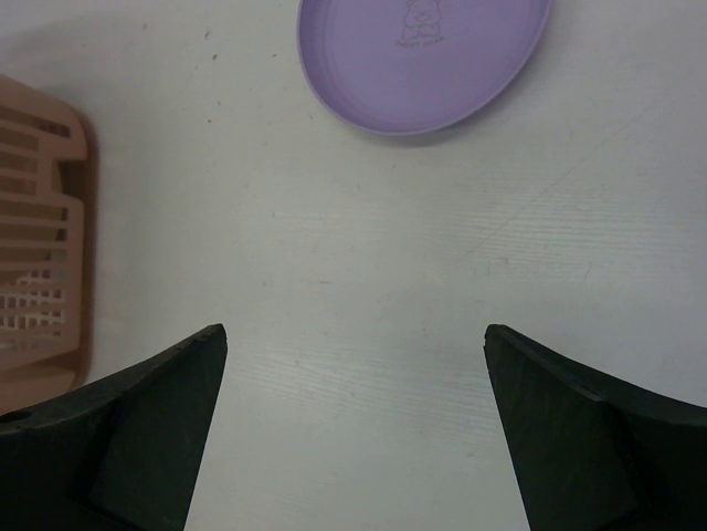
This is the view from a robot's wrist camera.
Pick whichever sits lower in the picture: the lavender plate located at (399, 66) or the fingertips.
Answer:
the fingertips
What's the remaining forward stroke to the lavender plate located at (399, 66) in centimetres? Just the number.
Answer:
26.9
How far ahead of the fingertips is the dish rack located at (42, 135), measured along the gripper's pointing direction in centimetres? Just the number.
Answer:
30.2
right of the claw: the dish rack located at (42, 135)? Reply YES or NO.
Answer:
NO
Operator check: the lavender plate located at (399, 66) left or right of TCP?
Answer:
right
